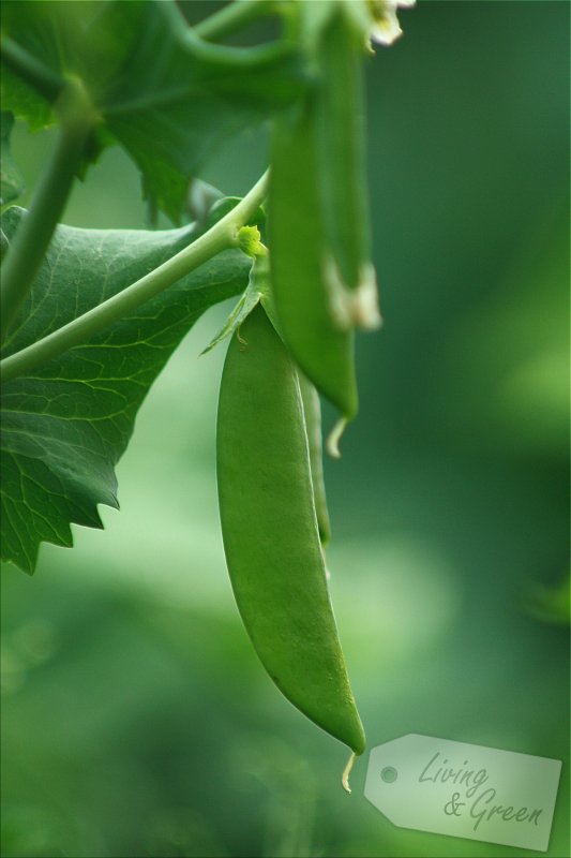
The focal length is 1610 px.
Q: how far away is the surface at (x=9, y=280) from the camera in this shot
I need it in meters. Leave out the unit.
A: 0.239
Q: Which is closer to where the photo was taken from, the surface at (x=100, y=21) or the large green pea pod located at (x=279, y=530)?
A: surface at (x=100, y=21)
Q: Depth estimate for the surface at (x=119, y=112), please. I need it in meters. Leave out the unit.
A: 0.240
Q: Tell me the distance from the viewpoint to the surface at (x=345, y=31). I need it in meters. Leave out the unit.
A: 0.215
